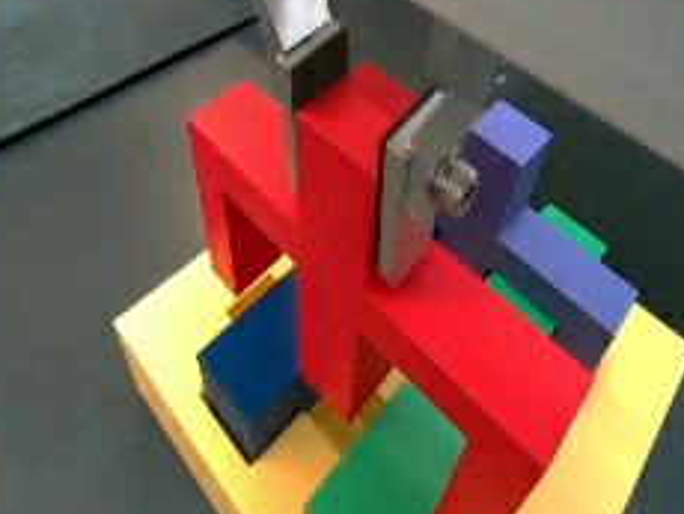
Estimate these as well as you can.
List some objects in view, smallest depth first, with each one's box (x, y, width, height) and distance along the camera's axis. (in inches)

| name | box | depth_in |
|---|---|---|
| blue block | [196, 270, 122, 193] | 7.9 |
| purple block | [437, 101, 113, 175] | 8.4 |
| purple block | [494, 208, 142, 160] | 8.5 |
| blue block | [437, 101, 199, 267] | 9.2 |
| green block | [485, 273, 71, 63] | 9.4 |
| green block | [541, 205, 66, 53] | 10.4 |

